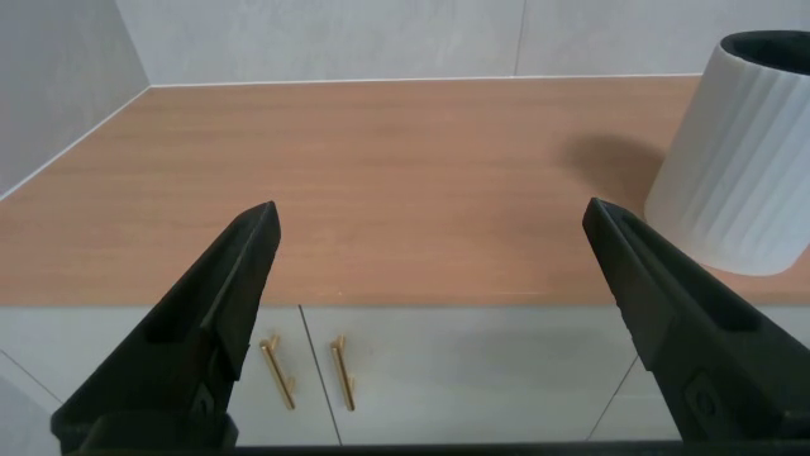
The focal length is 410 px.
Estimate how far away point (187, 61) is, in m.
0.852
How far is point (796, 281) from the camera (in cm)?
41.7
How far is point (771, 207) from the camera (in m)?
0.373
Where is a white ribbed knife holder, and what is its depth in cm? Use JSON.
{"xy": [744, 152], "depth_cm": 36.1}
